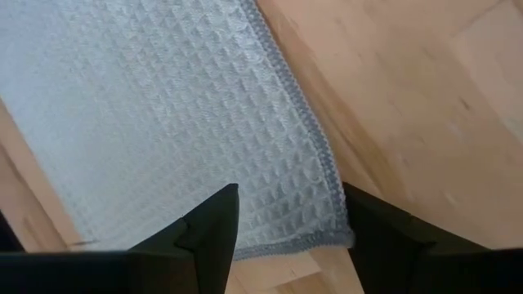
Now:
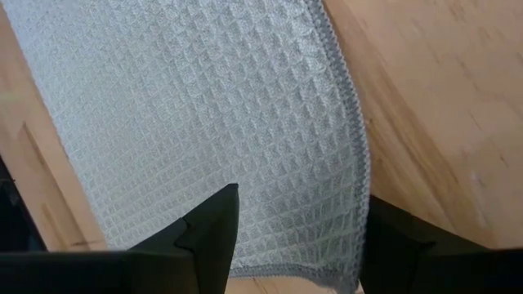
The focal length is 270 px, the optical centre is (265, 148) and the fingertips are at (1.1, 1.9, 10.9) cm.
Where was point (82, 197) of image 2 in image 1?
[62, 208]
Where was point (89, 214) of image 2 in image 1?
[69, 223]
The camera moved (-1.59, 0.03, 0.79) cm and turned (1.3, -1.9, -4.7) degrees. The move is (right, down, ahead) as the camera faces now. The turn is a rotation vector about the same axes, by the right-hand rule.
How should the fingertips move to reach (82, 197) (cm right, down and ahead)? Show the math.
Same point in image 1: (62, 208)
Lens distortion: small, but there's too little parallax to triangulate reliably
Depth ≈ 22.0 cm
Right of the camera ≈ -15.1 cm
Down from the camera ≈ 4.0 cm
Offset = (right, down, depth) - fingertips = (-15.1, 4.0, 22.0) - (1.1, 1.9, 10.9) = (-16.2, 2.1, 11.1) cm
Between the fingers? no
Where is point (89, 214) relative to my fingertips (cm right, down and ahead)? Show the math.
Same point in image 1: (69, 223)
Lens distortion: small
With the camera's turn undone = (69, 223) rotated by (-1.3, 1.9, 4.7) degrees = (76, 212)
Disparity in x = 76 - 89 = -13 px
Pixels from centre = 76 - 265 = -189 px
Depth = (focal length × move right - pixels from centre × move ahead) / disparity = (270 × (-1.59) - (-189) × 0.79) / (-13) = (-429.3 - (-149.31)) / (-13) = -279.99 / (-13) = 21.5 cm
Right of the camera ≈ -14.2 cm
Down from the camera ≈ 5.3 cm
Offset = (right, down, depth) - fingertips = (-14.2, 5.3, 21.5) - (1.1, 1.9, 10.9) = (-15.3, 3.4, 10.6) cm
Between the fingers? no
